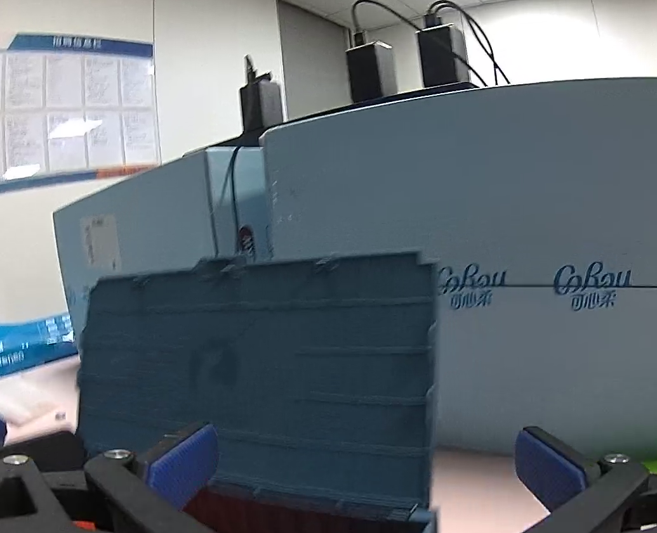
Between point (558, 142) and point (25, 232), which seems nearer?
point (558, 142)

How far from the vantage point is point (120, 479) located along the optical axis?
0.077 meters

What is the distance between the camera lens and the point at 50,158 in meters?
1.921

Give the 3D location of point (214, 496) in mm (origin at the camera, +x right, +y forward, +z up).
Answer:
(-52, 185, -99)

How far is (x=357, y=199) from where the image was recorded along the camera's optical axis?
35.8cm

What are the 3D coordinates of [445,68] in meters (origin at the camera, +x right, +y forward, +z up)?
(0.106, 0.410, 0.190)

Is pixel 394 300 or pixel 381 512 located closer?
pixel 381 512

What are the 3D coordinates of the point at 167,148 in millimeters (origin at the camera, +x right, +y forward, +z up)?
(-913, 2511, 677)

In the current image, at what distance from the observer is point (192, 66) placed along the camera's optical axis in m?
2.648

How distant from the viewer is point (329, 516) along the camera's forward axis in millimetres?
159

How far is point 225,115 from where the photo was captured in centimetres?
289.3

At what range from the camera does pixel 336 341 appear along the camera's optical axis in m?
0.179

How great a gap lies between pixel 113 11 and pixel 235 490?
8.974ft

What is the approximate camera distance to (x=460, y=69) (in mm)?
407

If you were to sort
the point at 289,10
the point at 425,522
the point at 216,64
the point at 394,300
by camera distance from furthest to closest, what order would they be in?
the point at 289,10
the point at 216,64
the point at 394,300
the point at 425,522

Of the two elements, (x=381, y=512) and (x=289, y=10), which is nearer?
(x=381, y=512)

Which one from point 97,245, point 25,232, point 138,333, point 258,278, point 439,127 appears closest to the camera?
point 258,278

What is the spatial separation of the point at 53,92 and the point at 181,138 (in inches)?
33.76

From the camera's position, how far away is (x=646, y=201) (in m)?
0.248

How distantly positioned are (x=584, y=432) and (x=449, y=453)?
0.364 ft

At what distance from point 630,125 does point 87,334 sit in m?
0.357

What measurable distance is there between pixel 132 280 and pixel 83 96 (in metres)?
2.307

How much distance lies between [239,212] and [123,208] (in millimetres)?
193
